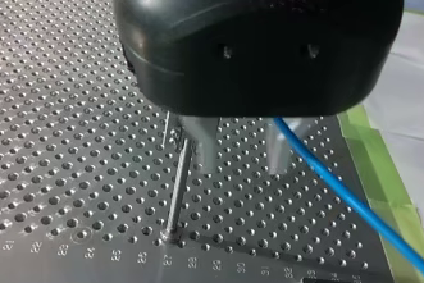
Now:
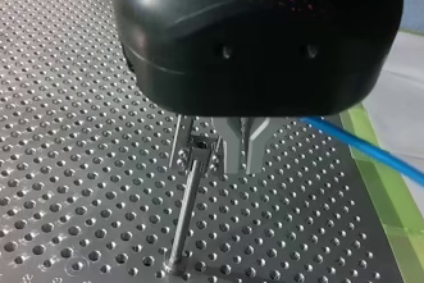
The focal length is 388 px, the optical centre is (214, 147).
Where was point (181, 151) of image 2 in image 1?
[173, 131]
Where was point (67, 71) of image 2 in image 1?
[69, 53]
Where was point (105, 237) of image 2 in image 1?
[107, 209]
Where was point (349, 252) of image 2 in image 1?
[333, 224]
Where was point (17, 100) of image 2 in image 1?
[22, 82]
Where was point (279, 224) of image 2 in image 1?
[269, 198]
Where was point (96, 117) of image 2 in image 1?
[98, 97]
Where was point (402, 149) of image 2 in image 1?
[392, 127]
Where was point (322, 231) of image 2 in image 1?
[309, 204]
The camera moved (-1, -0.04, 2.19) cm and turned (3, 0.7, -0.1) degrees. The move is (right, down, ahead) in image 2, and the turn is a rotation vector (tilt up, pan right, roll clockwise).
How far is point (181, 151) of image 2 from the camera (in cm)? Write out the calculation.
Match in image 1: (173, 131)
Lens distortion: small
Without the rotation = (173, 131) rotated by (-3, -0.7, 0.1) degrees = (168, 151)
Shift in x = 168 - 181 = -13 px
Pixels from centre = 168 - 214 = -46 px
Depth = (focal length × move right - pixels from centre × move ahead) / shift = (388 × (-1) - (-46) × 2.19) / (-13) = (-388 - (-100.74)) / (-13) = -287.26 / (-13) = 22.1 cm
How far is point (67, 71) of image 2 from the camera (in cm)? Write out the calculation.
Match in image 1: (69, 53)
Lens distortion: small
Without the rotation = (69, 53) rotated by (-3, -0.7, 0.1) degrees = (65, 74)
Shift in y = 74 - 71 = 3 px, too small to triangulate
Depth ≈ 46.4 cm
